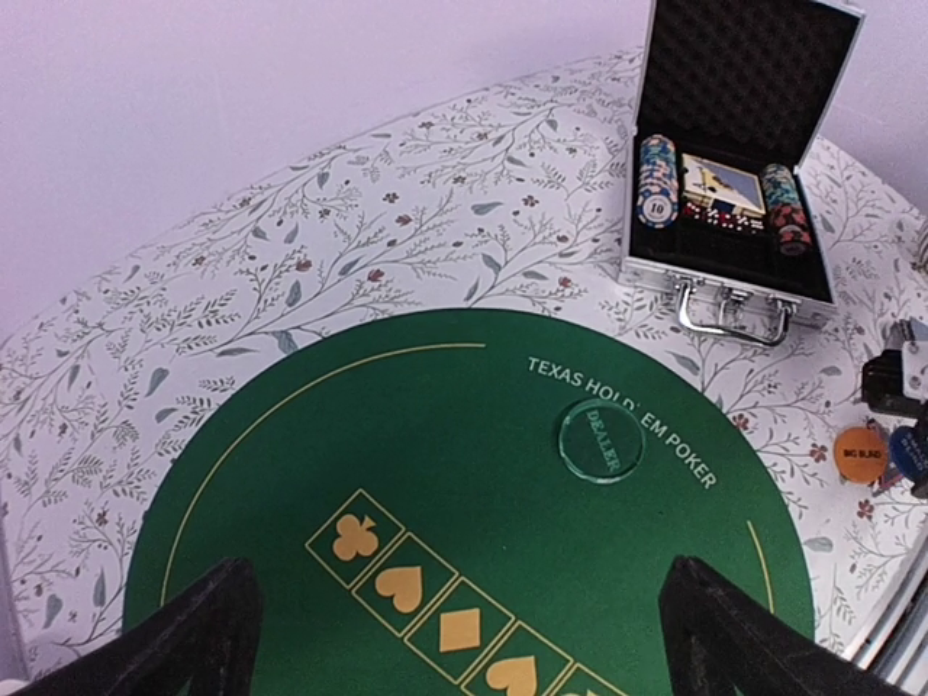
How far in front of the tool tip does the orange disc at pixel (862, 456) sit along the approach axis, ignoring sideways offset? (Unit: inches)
approx. 6.4 in

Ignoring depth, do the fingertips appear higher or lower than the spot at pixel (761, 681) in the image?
higher

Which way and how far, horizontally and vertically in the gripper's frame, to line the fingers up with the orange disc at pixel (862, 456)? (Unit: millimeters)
right: 313 mm, then down: 119 mm

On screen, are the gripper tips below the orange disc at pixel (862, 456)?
yes

